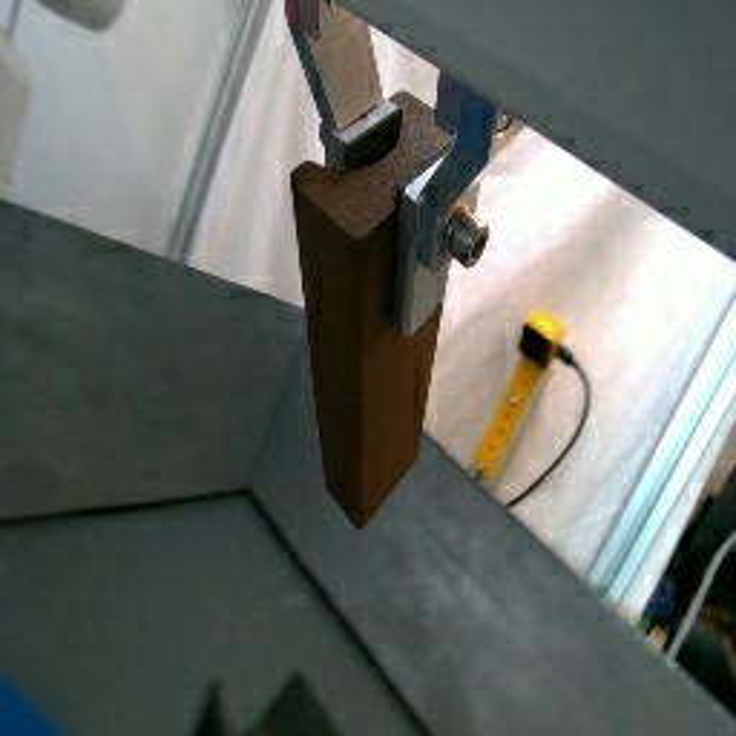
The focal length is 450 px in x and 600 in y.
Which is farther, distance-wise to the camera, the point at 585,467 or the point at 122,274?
the point at 585,467

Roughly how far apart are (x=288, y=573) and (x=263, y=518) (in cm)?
7.3

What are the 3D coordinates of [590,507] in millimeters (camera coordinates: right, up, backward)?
(297, -131, -574)

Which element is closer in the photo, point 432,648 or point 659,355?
point 432,648

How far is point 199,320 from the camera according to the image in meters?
0.540

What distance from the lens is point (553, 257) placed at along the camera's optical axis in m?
0.619

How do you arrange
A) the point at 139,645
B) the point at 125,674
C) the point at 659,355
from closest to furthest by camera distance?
1. the point at 125,674
2. the point at 139,645
3. the point at 659,355

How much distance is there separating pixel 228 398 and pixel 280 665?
0.830 feet

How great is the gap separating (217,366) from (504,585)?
384mm

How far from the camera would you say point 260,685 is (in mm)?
377

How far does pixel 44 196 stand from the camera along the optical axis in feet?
2.804

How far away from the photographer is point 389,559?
51.0 centimetres

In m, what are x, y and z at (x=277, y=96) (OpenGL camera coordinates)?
(-0.170, 0.428, -0.930)

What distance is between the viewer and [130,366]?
461 mm

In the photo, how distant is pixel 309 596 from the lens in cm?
49.2

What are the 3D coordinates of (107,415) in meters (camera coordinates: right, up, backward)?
(-0.244, -0.032, -0.434)

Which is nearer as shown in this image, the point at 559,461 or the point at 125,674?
the point at 125,674

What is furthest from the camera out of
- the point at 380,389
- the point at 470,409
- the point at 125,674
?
the point at 470,409

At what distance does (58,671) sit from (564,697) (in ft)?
1.417

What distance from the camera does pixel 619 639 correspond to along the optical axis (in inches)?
17.94

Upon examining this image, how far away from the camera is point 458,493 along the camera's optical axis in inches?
21.63

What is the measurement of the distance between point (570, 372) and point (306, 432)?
363 millimetres

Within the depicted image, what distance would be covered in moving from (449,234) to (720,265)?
0.572 metres
